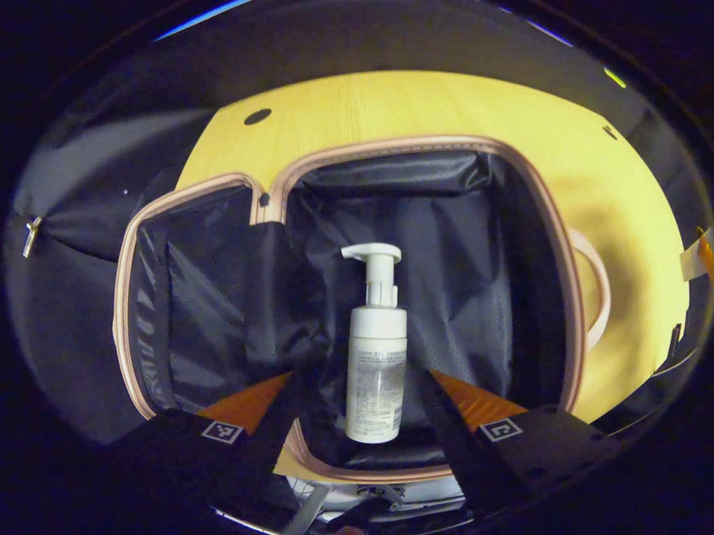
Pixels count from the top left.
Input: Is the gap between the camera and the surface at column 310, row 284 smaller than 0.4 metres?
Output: Yes
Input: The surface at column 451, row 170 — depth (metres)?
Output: Approximately 0.187 metres.
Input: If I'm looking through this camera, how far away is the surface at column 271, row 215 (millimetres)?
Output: Roughly 177 millimetres.
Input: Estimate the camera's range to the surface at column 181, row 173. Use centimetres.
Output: Somewhere near 32.2 centimetres.
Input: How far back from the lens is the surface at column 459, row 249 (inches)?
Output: The depth is 7.9 inches.
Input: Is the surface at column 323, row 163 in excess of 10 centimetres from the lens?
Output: Yes
